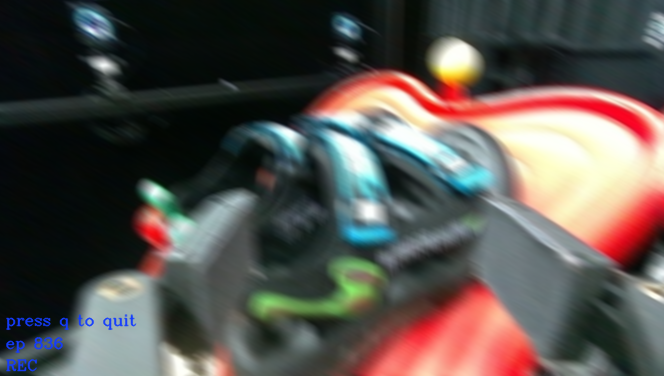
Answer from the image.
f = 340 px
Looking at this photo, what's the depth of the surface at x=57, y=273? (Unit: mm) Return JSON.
{"answer_mm": 1037}
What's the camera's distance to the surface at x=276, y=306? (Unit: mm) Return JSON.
{"answer_mm": 161}
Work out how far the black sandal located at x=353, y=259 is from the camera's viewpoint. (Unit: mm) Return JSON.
{"answer_mm": 160}
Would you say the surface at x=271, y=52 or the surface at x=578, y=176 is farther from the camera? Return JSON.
{"answer": "surface at x=271, y=52"}
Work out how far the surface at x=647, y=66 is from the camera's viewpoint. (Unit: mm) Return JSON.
{"answer_mm": 1139}
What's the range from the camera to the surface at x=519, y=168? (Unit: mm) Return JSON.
{"answer_mm": 214}
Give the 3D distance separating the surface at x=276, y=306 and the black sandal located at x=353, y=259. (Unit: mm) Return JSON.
{"answer_mm": 43}
